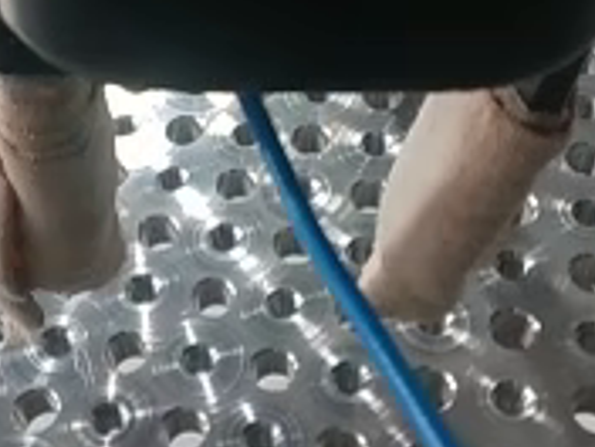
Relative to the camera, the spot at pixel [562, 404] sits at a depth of 18.6 centimeters.
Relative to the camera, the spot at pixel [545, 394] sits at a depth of 18.8 centimeters.
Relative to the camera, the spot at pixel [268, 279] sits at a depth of 20.4 centimeters.
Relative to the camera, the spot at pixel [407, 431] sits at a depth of 18.4 centimeters.
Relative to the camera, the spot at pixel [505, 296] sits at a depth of 20.0 centimeters.
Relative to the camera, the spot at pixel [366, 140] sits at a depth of 22.5 centimeters.
